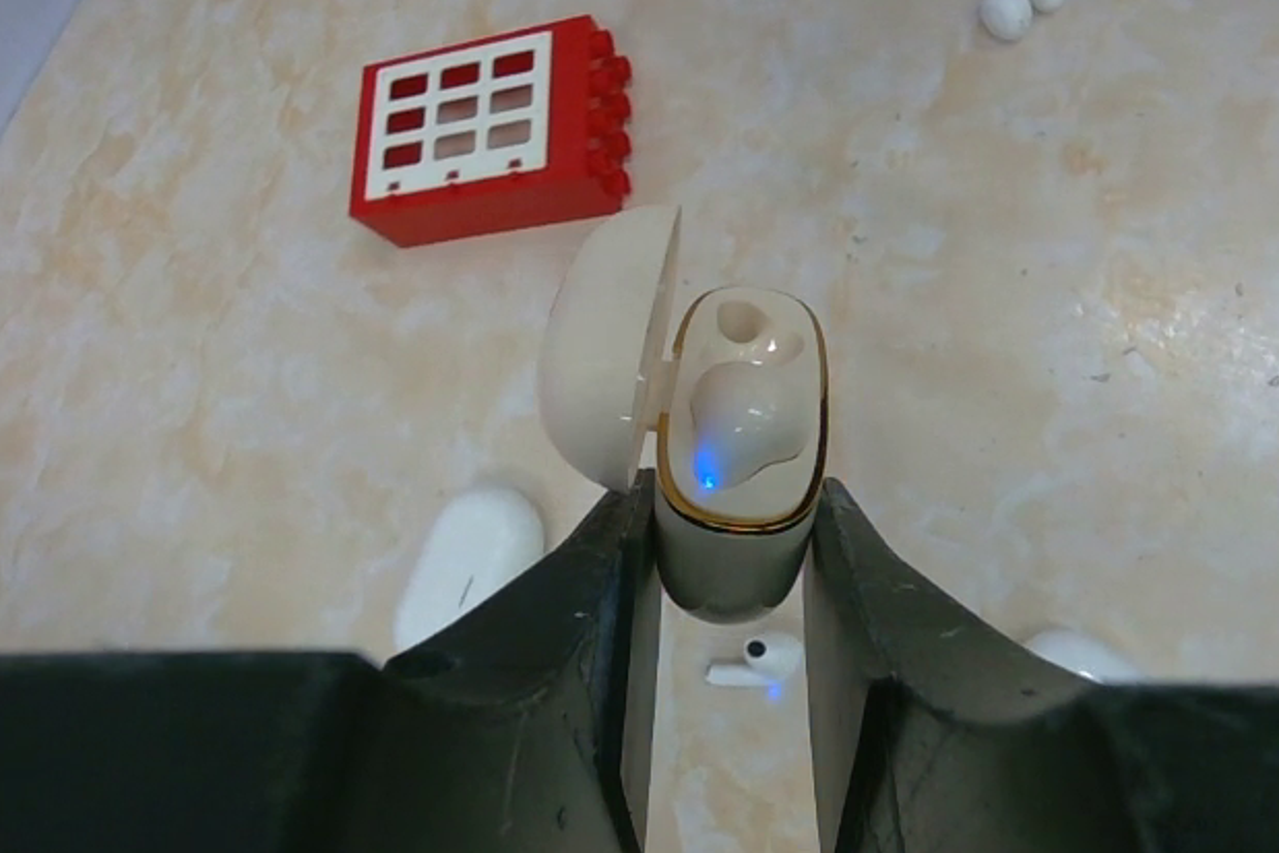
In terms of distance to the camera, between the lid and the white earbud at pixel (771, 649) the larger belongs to the white earbud.
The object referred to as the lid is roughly 1.5 inches long.
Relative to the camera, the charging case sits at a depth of 4.4 inches.
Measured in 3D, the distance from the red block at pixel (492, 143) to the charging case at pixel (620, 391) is 9.0 inches.
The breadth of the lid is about 0.6 inches.
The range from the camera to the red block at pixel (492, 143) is 12.3 inches.
